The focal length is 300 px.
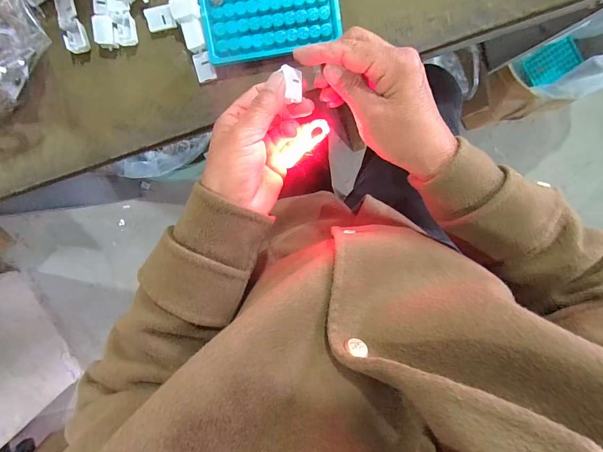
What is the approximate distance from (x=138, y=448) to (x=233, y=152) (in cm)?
18.5

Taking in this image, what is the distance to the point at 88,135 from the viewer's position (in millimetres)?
311

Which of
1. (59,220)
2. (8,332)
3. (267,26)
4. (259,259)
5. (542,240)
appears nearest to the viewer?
(542,240)

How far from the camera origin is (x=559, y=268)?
0.24 metres

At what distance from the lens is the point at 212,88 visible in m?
0.31

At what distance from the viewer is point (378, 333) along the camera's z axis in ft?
0.67

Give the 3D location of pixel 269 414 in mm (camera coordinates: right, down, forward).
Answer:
(-18, 108, 172)

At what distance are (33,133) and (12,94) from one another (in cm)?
3.7

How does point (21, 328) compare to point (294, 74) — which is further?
point (21, 328)

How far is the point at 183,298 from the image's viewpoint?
0.787 ft

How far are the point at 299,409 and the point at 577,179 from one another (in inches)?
49.17

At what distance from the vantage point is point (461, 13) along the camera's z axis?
299 millimetres

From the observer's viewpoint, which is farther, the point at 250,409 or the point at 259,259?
the point at 259,259

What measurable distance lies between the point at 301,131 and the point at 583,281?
264mm

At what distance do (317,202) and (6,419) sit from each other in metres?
1.12

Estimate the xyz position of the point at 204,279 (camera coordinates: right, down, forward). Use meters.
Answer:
(-0.077, 0.043, 0.239)

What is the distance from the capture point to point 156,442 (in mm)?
144

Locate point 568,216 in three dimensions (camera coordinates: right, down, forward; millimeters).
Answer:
(214, -7, 241)

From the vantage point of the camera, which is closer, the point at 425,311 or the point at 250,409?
the point at 250,409

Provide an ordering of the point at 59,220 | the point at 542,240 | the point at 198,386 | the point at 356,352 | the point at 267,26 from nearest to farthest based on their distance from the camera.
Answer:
the point at 198,386 < the point at 356,352 < the point at 542,240 < the point at 267,26 < the point at 59,220

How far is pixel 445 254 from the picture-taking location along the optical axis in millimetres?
247

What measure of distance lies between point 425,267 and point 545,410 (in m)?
0.11

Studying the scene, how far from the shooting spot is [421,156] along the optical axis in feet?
0.76
